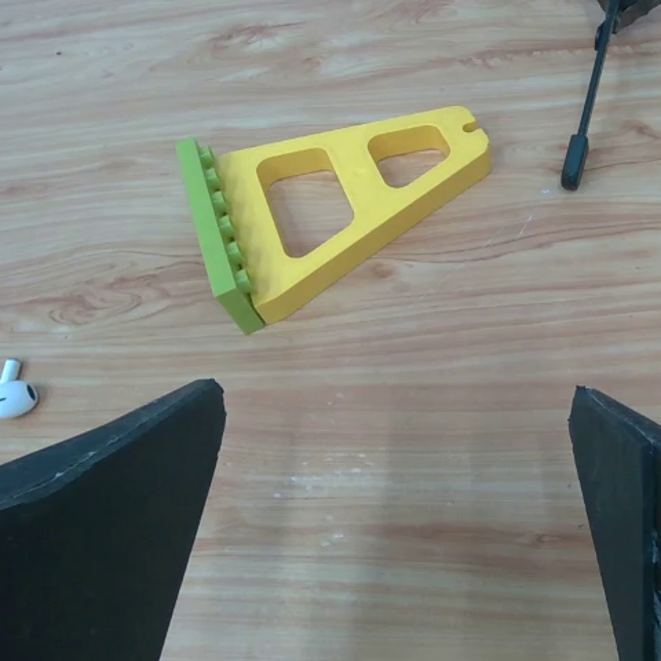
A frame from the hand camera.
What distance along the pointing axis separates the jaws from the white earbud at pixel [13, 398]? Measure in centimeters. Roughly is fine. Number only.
5
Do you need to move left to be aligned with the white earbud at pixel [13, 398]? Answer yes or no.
yes
